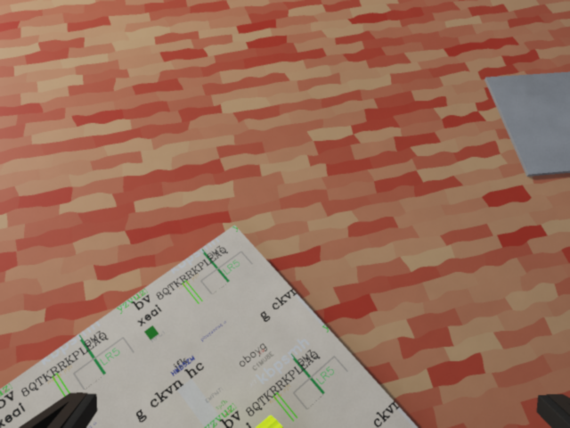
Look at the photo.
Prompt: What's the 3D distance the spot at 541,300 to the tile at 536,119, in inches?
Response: 5in

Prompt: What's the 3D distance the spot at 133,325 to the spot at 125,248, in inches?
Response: 2in

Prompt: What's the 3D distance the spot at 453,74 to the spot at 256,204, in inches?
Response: 7in

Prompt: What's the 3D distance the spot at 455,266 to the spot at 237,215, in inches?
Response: 5in

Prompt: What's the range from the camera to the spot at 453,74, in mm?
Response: 389mm

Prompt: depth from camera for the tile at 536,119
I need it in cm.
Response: 37cm

